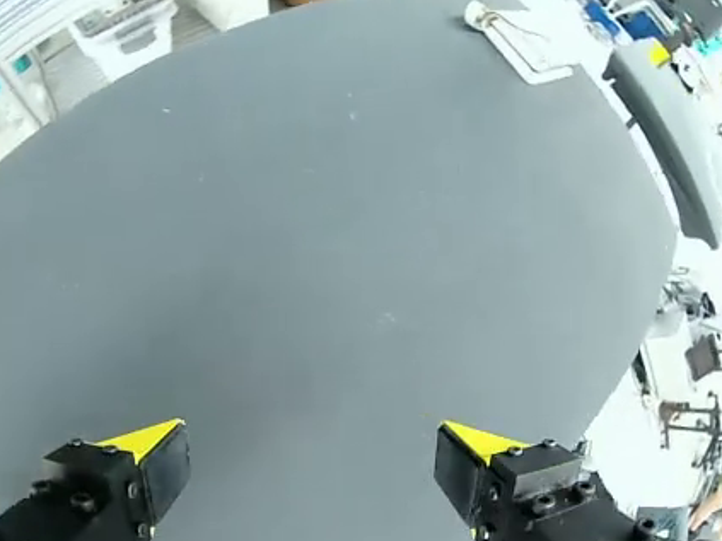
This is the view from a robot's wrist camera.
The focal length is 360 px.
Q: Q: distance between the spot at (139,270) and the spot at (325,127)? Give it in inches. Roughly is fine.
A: roughly 9 inches
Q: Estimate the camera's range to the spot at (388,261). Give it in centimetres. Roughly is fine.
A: Approximately 34 centimetres.
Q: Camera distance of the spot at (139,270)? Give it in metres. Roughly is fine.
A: Looks like 0.28 metres.
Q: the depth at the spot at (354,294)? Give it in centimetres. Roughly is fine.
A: Around 33 centimetres.
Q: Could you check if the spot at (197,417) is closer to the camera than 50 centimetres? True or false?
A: True
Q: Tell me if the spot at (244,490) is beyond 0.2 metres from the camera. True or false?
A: True
